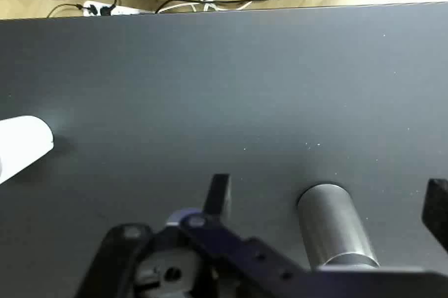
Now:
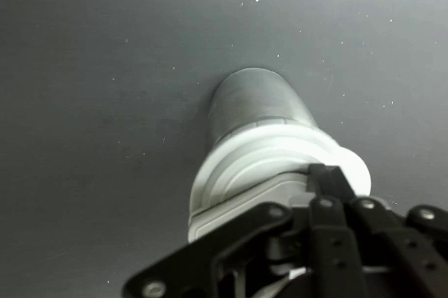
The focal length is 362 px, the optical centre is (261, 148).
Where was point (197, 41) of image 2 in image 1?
[283, 173]
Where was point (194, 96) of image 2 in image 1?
[285, 204]
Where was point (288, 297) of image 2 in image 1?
on the gripper
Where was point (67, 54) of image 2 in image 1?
[207, 191]
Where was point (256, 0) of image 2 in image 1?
[318, 144]
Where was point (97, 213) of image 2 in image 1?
hidden
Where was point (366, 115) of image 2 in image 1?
[400, 200]
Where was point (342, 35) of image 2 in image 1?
[376, 155]
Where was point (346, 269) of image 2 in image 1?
on the gripper
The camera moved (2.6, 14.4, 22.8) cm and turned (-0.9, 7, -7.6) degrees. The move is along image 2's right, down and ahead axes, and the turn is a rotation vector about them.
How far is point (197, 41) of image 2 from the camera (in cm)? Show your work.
Same point in image 1: (283, 173)
Lens distortion: small
Without the rotation = (283, 173) rotated by (0.9, -7, 7.6) degrees = (236, 167)
Shift in y = 167 − 41 = 126 px
Pixels from centre = 167 − 148 = 19 px
Depth = (focal length × move down − pixels from centre × move ahead) / shift = (362 × 14.4 − 19 × 22.8) / 126 = (5212.8 − 433.2) / 126 = 4779.6 / 126 = 37.9 cm
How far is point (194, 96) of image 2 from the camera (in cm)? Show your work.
Same point in image 1: (285, 204)
Lens distortion: small
Without the rotation = (285, 204) rotated by (0.9, -7, 7.6) degrees = (234, 198)
Shift in y = 198 − 96 = 102 px
Pixels from centre = 198 − 148 = 50 px
Depth = (focal length × move down − pixels from centre × move ahead) / shift = (362 × 14.4 − 50 × 22.8) / 102 = (5212.8 − 1140) / 102 = 4072.8 / 102 = 39.9 cm
